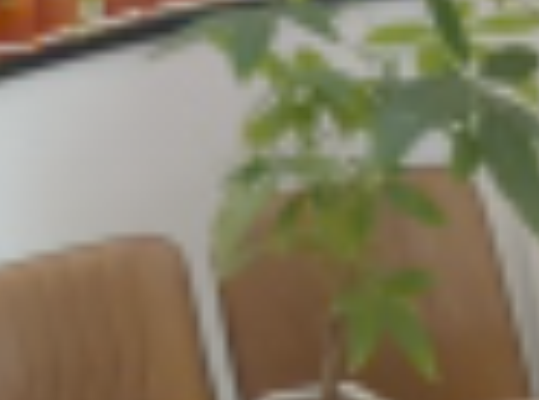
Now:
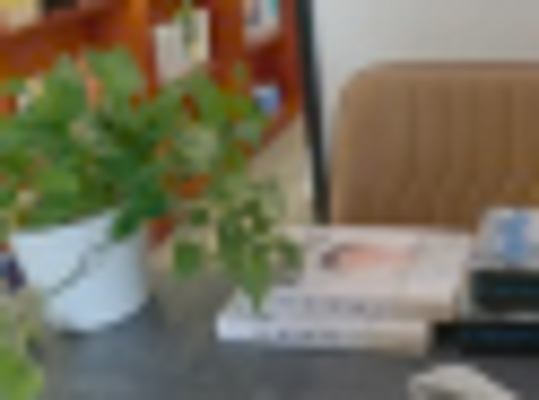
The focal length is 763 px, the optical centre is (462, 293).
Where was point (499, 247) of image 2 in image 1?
out of view
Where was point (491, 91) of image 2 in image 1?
[83, 280]
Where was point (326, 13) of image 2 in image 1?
out of view
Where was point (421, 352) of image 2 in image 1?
out of view
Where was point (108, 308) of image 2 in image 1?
out of view
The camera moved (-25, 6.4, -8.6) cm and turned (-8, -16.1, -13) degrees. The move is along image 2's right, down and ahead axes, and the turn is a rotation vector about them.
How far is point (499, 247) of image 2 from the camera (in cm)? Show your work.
Match in image 1: out of view, so can't triangulate
Depth ≈ 69.5 cm
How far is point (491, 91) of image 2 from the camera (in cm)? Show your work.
Match in image 1: (83, 280)
Lens distortion: too large to triangulate
Depth ≈ 112.9 cm
